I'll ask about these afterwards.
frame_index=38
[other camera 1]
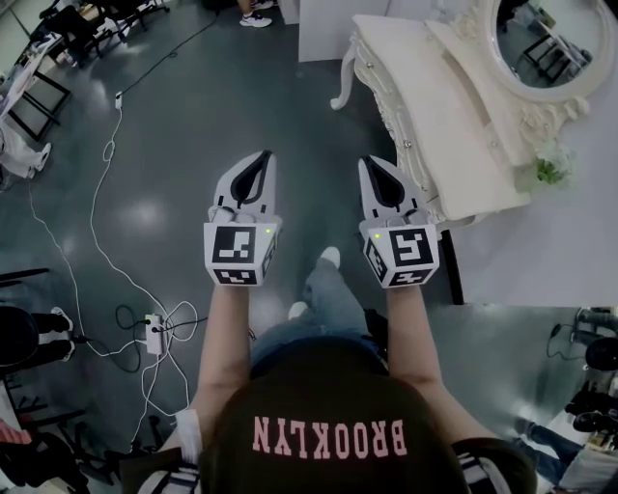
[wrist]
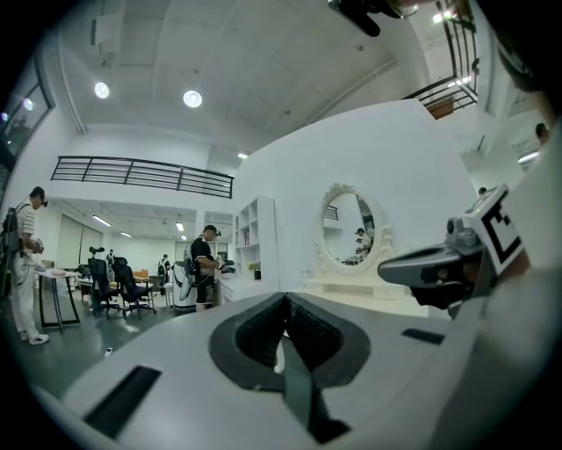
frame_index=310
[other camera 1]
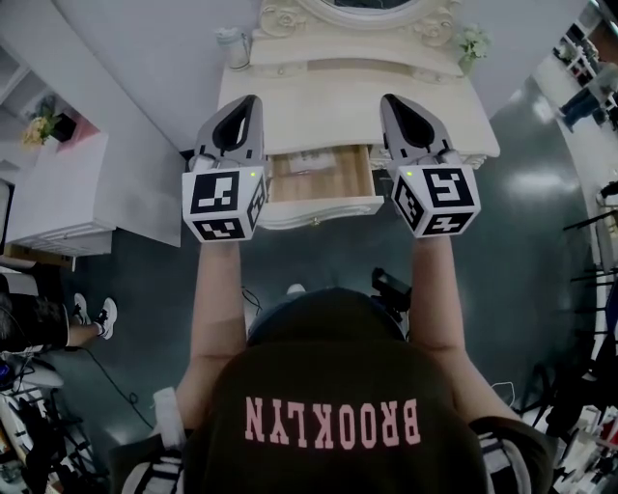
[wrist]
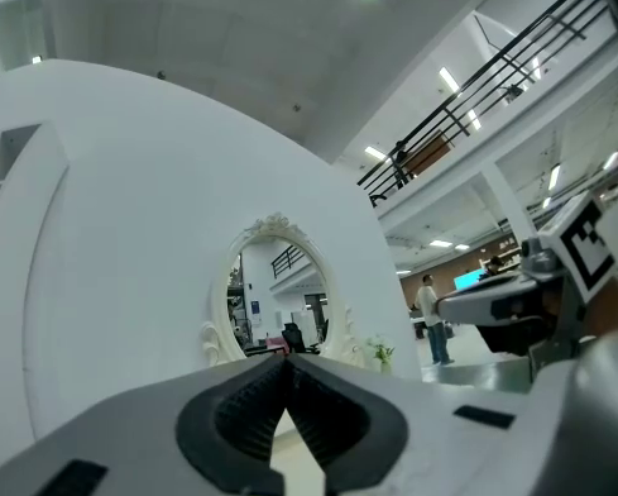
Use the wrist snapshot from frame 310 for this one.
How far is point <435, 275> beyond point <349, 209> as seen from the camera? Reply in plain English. Estimated 19.1 feet.
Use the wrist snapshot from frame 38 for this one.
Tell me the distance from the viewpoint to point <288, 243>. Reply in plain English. Roughly 5.1 feet from the viewpoint.
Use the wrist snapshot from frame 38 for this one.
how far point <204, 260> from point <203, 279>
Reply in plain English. It's about 1.0 feet.
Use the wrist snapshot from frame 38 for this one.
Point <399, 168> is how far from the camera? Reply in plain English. Looks like 2.2 feet.
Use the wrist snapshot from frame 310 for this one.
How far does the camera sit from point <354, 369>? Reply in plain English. Maybe 0.3 feet.
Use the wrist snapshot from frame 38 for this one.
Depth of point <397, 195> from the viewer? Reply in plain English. About 2.3 feet from the camera.
